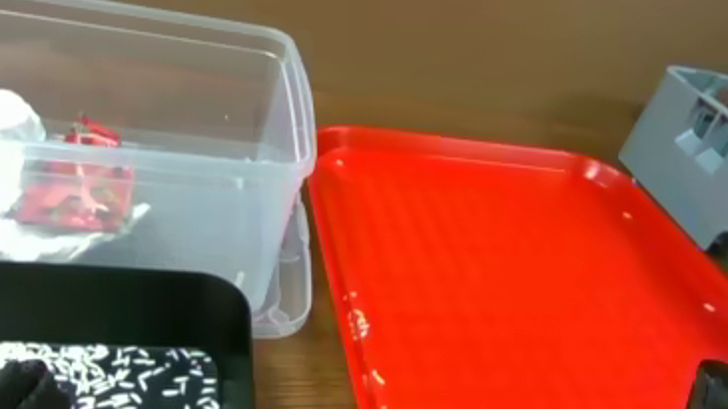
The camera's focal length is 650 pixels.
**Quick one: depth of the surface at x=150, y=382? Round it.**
30 centimetres.

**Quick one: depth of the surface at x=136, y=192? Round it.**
28 centimetres.

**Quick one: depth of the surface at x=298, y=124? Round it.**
33 centimetres.

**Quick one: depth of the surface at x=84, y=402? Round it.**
29 centimetres.

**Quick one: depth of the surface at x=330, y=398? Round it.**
32 centimetres.

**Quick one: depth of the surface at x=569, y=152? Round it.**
58 centimetres.

